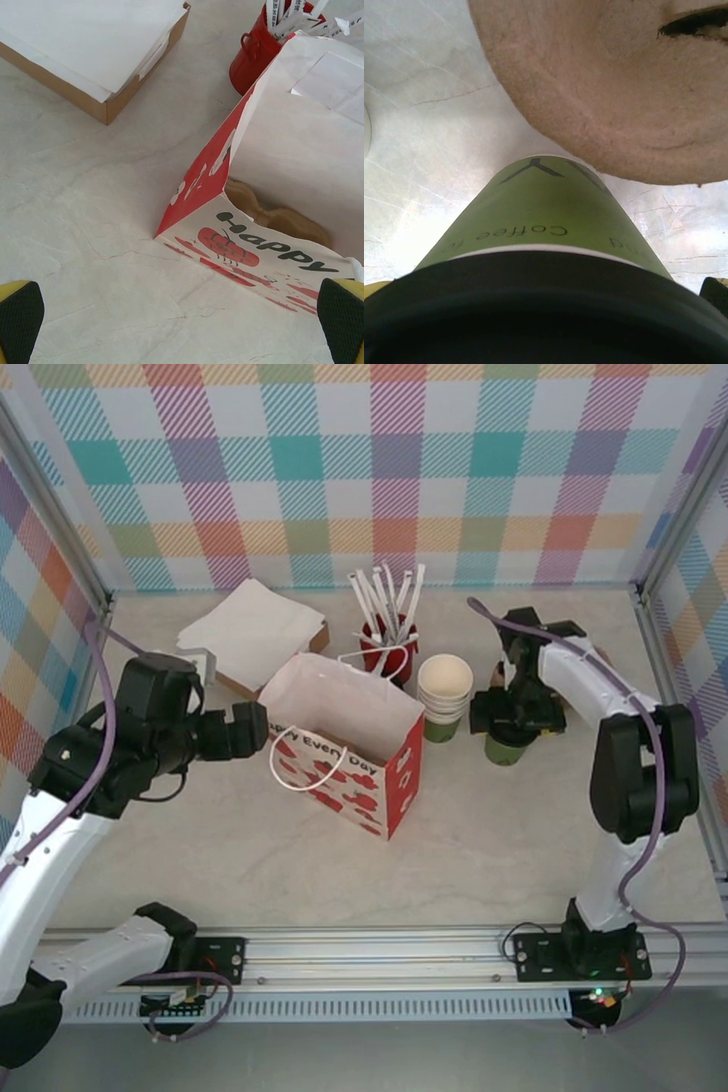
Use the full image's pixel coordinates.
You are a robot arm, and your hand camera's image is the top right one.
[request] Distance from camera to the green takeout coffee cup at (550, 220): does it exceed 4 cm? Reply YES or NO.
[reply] YES
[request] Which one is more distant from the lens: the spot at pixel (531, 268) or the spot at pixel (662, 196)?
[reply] The spot at pixel (662, 196) is further away.
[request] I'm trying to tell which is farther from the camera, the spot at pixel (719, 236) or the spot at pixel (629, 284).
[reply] The spot at pixel (719, 236) sits farther back.
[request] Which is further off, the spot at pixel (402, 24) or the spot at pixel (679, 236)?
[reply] The spot at pixel (679, 236) is further away.
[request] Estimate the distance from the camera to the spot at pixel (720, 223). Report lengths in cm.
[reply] Maybe 15.7 cm.
